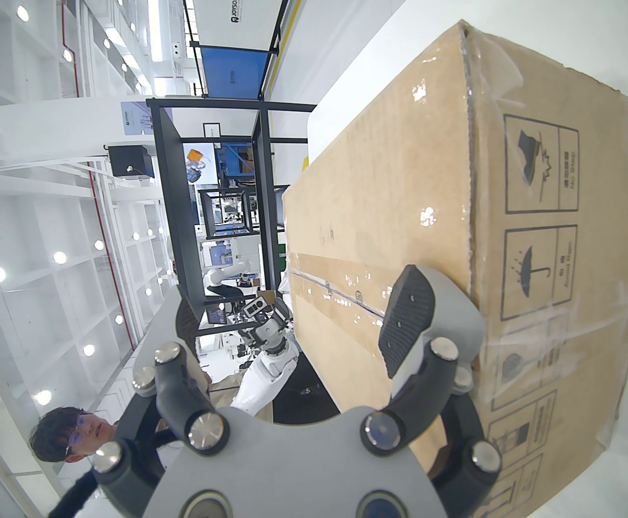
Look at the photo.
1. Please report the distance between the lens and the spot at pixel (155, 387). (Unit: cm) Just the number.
7.5
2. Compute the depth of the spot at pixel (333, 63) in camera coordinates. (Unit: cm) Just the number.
174.9
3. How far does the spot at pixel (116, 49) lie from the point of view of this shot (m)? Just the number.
3.630
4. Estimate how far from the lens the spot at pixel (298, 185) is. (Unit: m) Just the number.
0.275
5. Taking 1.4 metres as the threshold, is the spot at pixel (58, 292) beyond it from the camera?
yes
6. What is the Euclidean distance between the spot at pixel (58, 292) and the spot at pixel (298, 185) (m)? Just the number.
4.712
